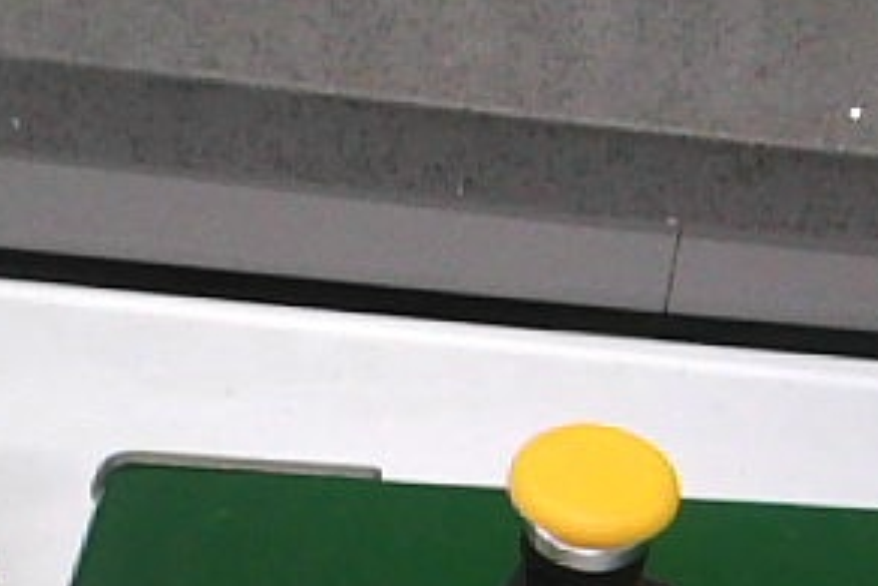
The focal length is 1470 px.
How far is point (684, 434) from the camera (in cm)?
57.7
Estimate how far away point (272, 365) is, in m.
0.58
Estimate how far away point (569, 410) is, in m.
0.58
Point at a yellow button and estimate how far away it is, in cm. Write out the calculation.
Pixel: (596, 488)
Edge pixels: (509, 486), (678, 486)
Size in the image = 678 - 509 = 169 px
Physical size ≈ 3.8 cm
Distance = focal length · physical size / size in the image = 1470 · 3.8 / 169 = 33.1 cm
